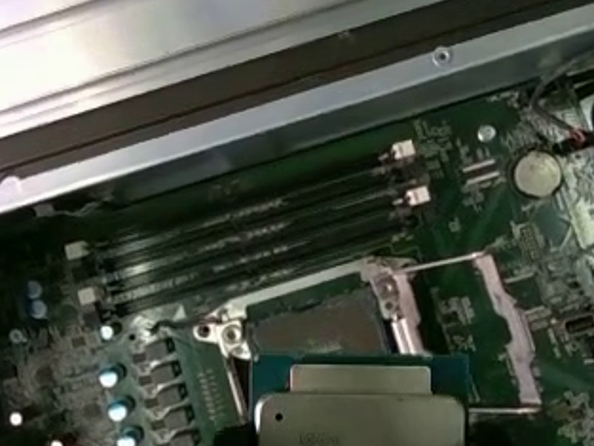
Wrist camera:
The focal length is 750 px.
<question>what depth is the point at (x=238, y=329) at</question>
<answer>Somewhere near 0.332 m.</answer>
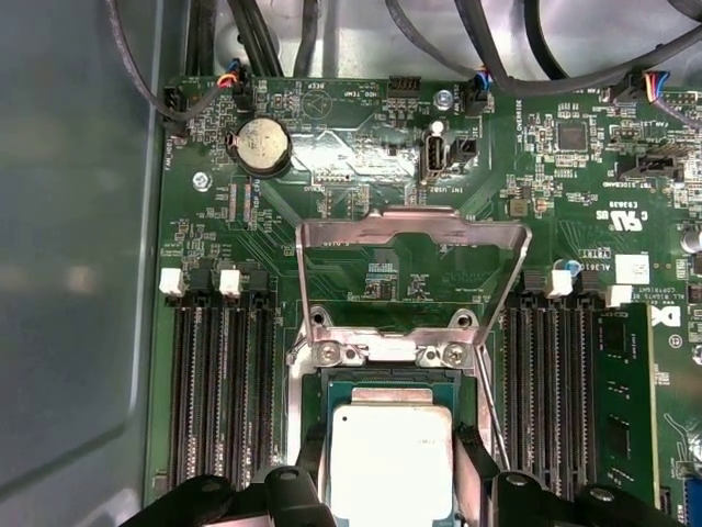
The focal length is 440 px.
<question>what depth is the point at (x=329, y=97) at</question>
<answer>Somewhere near 0.173 m.</answer>
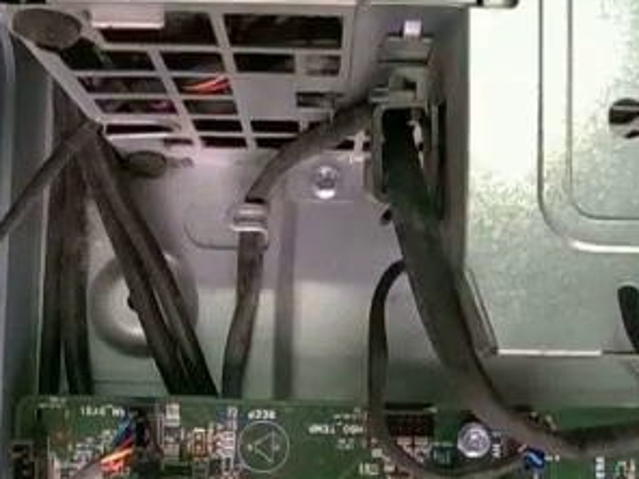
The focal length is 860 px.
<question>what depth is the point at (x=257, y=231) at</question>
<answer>Somewhere near 0.221 m.</answer>
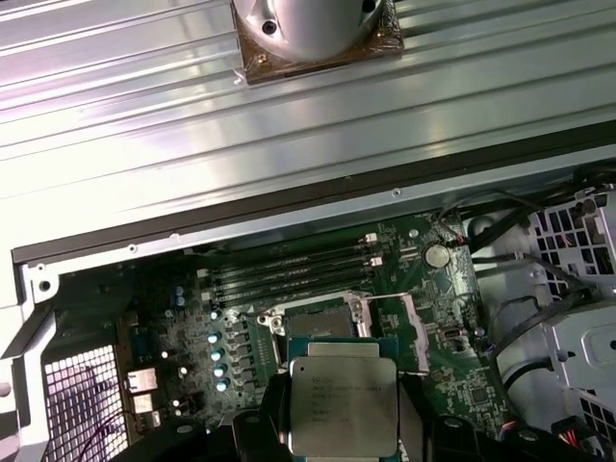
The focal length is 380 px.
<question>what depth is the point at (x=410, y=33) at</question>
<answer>Somewhere near 0.379 m.</answer>
